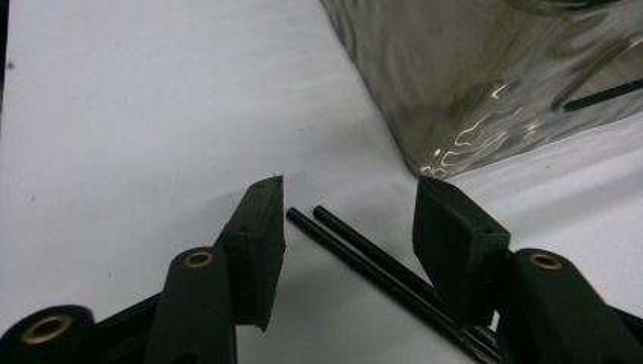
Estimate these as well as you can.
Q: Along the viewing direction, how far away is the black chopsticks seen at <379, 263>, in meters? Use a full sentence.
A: The z-distance from the camera to the black chopsticks seen at <379, 263> is 0.115 meters.
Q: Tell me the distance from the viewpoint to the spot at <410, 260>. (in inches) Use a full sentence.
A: The distance between the lens and the spot at <410, 260> is 4.6 inches.
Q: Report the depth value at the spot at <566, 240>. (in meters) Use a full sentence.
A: Relative to the camera, the spot at <566, 240> sits at a depth of 0.119 meters.
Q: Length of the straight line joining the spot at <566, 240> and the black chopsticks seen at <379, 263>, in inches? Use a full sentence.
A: As the crow flies, the spot at <566, 240> to the black chopsticks seen at <379, 263> is 2.7 inches.
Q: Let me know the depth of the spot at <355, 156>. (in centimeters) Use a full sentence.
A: The camera is separated from the spot at <355, 156> by 13.3 centimeters.
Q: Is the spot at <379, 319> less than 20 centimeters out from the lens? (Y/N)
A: Y
